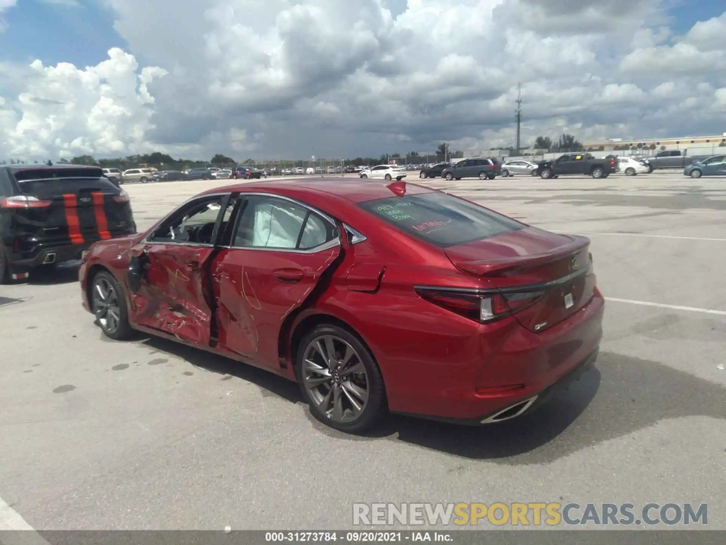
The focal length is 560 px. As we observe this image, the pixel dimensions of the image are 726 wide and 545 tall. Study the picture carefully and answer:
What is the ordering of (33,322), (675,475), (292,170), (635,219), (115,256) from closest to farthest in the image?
(675,475), (115,256), (33,322), (635,219), (292,170)

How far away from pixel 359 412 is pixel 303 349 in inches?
23.1

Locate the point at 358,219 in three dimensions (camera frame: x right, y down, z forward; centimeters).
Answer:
(-3, -35, 369)

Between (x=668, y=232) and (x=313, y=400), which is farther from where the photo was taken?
(x=668, y=232)

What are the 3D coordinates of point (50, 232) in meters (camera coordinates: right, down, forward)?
(-4.68, -0.59, 8.43)

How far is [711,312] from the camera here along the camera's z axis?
6.11m

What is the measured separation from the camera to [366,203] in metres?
3.91

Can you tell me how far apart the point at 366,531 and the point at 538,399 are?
1.23 metres

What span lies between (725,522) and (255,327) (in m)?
3.03

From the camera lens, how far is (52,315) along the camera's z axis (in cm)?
697

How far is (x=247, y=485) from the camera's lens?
3.19 metres

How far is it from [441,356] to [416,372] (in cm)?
20

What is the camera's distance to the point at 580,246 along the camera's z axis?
3762 mm

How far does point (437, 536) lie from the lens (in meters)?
2.76

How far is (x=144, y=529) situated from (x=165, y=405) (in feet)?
4.92

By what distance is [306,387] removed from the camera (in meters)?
3.92

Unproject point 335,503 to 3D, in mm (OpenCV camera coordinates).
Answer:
(-146, 1232, 3002)

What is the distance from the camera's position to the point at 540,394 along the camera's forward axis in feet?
10.7

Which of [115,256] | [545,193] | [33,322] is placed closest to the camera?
[115,256]

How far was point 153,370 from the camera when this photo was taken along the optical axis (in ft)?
16.4

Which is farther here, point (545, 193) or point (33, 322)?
point (545, 193)

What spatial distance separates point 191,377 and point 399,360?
2.27 meters

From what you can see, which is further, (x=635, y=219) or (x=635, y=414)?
(x=635, y=219)
